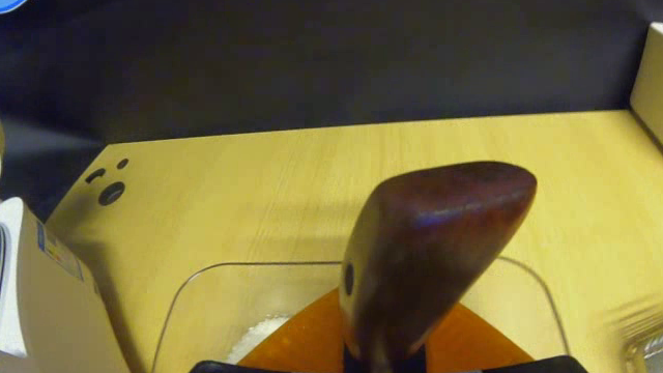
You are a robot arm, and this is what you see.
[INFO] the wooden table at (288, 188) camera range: 38.5 centimetres
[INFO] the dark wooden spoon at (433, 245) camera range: 5.8 centimetres
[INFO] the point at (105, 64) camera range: 31.8 centimetres
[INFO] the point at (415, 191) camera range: 6.3 centimetres
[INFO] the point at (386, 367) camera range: 8.5 centimetres
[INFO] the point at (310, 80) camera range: 36.2 centimetres
